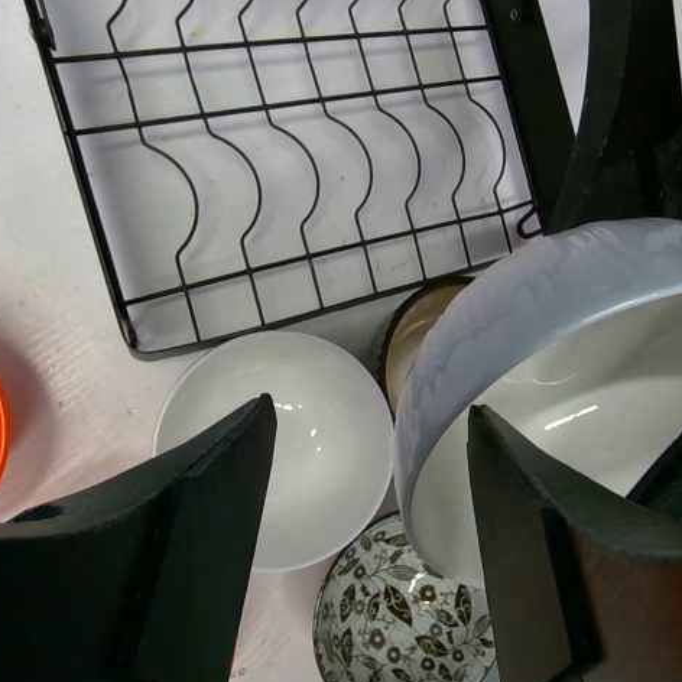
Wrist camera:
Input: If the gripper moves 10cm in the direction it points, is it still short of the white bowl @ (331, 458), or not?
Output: no
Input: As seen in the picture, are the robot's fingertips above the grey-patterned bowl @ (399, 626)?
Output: yes
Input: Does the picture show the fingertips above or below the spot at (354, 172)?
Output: below
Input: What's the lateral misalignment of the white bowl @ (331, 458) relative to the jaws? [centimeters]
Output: left: 3.1
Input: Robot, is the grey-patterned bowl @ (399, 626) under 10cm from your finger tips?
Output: no
